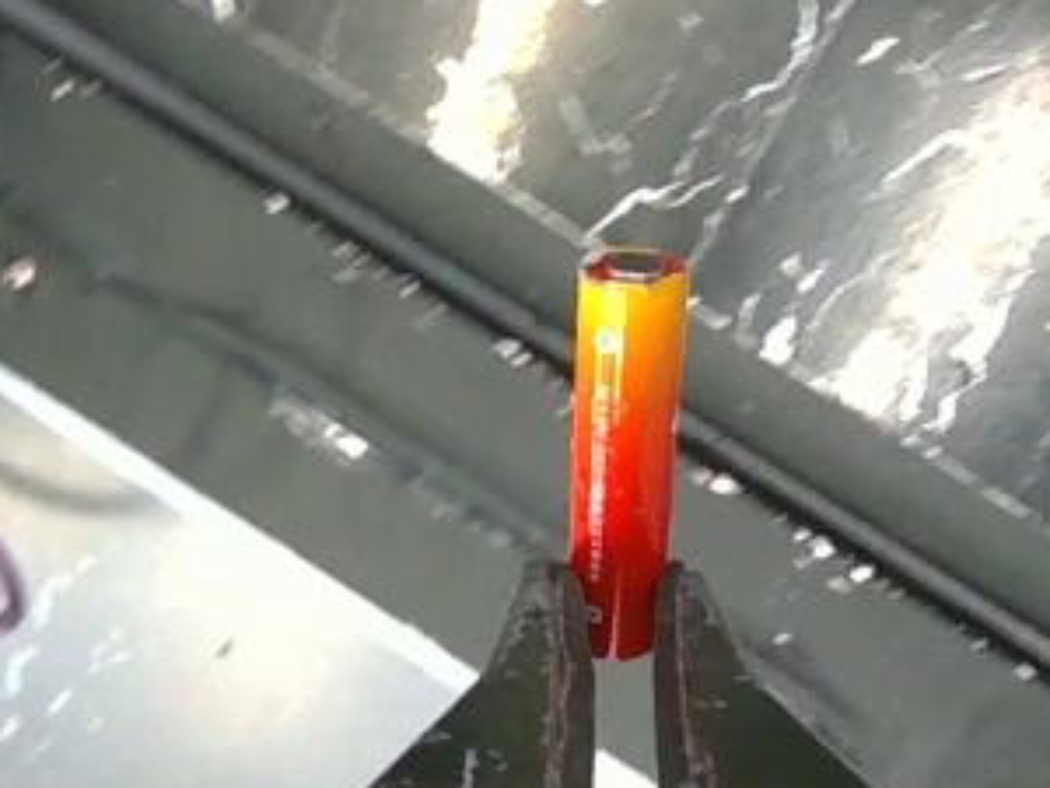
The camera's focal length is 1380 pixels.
How long is the slim red-orange battery from one end to the other?
0.042 meters.
